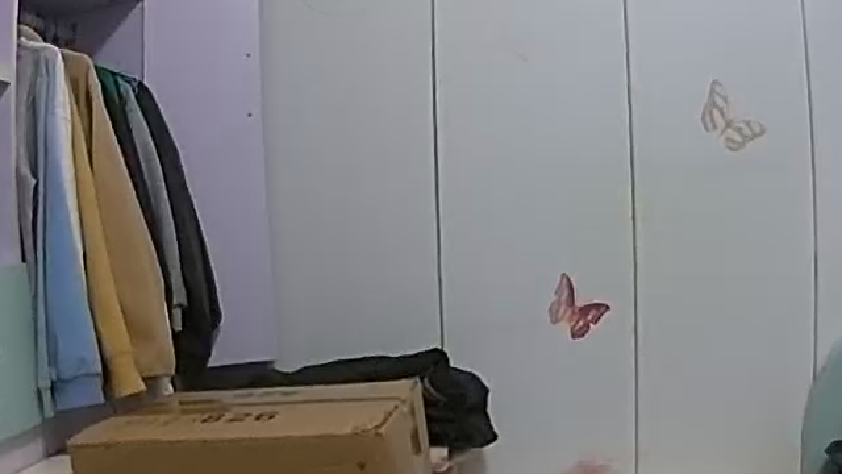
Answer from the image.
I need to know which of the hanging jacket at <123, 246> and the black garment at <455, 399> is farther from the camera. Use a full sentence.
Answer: Comparing the black garment at <455, 399> and the hanging jacket at <123, 246>, the more distant object is the black garment.
